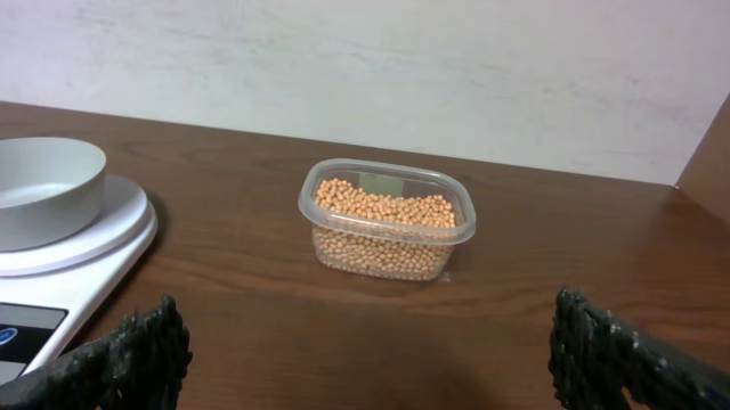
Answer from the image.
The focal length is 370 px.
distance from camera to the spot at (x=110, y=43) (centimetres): 53.7
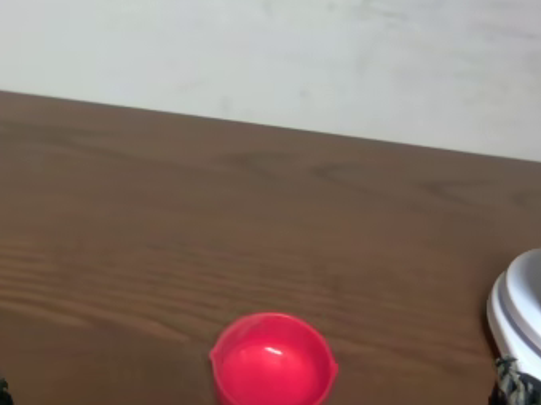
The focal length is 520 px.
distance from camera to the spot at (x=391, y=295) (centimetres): 37.5
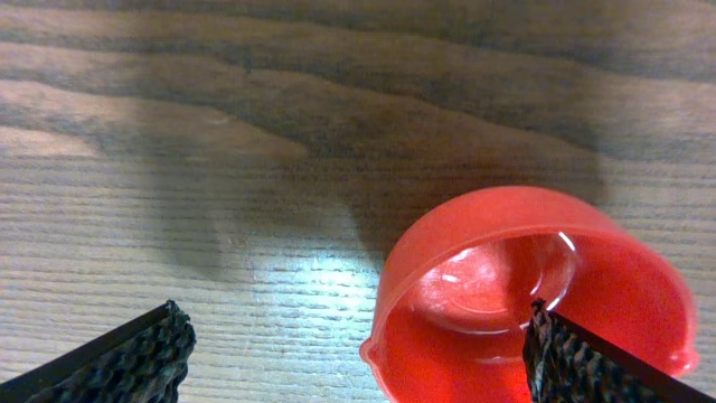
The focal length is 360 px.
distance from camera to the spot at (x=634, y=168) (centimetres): 9.2
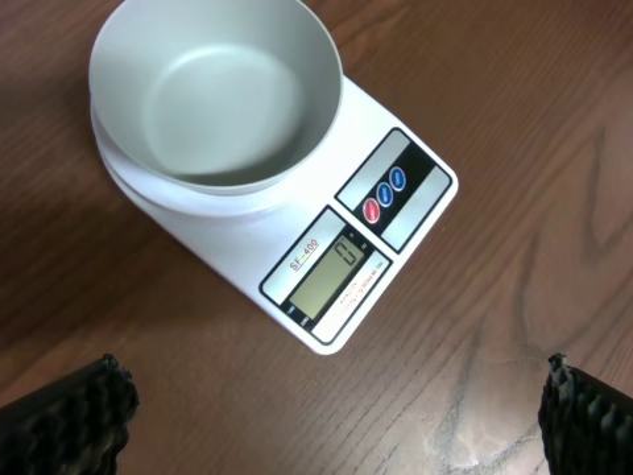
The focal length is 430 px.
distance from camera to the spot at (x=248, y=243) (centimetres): 25.7
